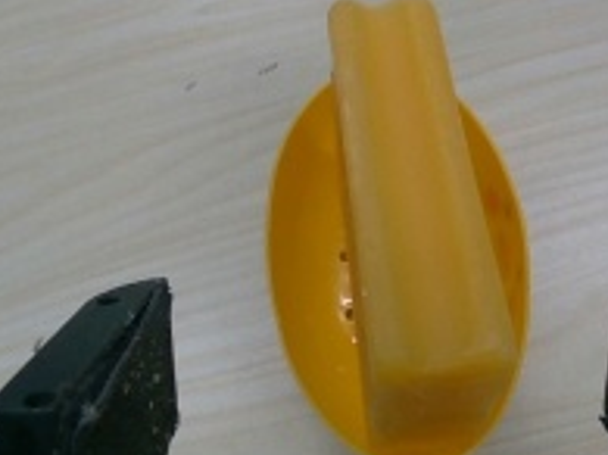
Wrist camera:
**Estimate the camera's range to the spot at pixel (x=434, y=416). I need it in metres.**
0.148 metres

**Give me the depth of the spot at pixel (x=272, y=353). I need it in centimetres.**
24.4 centimetres

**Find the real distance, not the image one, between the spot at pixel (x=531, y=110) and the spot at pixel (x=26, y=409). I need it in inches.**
9.6 inches

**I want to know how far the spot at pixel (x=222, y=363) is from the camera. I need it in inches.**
9.6 inches

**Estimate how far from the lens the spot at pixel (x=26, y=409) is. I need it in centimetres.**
6.6 centimetres

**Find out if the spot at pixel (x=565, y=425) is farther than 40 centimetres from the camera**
no

